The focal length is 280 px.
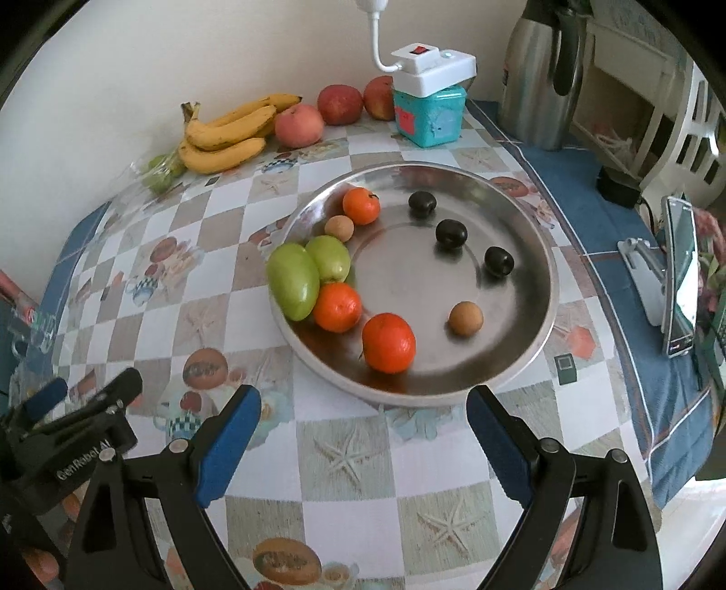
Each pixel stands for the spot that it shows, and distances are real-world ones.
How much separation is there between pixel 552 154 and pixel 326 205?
14.03 inches

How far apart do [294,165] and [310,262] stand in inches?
8.51

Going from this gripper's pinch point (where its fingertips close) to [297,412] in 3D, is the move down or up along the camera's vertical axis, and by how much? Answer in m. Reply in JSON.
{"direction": "down", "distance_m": 0.037}

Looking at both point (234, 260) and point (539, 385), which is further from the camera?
point (234, 260)

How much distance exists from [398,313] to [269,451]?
14.5cm

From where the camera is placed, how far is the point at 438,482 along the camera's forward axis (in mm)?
157

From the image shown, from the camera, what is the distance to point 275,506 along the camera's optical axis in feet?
0.52

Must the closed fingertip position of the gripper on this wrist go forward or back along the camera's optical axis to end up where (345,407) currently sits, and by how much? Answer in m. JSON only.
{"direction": "forward", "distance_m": 0.059}

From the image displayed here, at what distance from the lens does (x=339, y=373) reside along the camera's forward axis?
169mm

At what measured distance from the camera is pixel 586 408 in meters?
0.16

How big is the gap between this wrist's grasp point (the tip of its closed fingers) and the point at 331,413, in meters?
0.07

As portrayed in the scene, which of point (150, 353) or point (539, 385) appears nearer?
point (539, 385)

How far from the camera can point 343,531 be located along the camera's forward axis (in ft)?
0.48

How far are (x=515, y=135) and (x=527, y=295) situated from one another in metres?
0.31

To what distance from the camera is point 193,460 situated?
2.41 inches

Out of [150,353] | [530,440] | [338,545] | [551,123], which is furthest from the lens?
[551,123]

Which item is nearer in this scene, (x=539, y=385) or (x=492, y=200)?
(x=539, y=385)

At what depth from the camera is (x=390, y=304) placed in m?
0.22

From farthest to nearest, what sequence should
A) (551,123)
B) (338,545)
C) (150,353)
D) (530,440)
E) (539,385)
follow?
(551,123) → (150,353) → (539,385) → (338,545) → (530,440)

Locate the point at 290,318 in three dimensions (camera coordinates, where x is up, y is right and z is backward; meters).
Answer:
(-0.005, -0.048, -0.183)

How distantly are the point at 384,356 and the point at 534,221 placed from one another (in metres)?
0.18

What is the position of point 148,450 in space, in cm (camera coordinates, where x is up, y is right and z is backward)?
(-13.1, -20.2, -18.1)

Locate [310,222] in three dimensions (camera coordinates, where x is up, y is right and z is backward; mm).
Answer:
(82, -47, -244)

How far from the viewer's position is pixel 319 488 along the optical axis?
0.537 ft

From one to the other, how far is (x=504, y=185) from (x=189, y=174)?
497 mm

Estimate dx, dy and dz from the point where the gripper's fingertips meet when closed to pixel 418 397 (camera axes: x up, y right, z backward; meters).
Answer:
(-0.013, 0.032, -0.026)

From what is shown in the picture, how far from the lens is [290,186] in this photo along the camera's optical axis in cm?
30.3
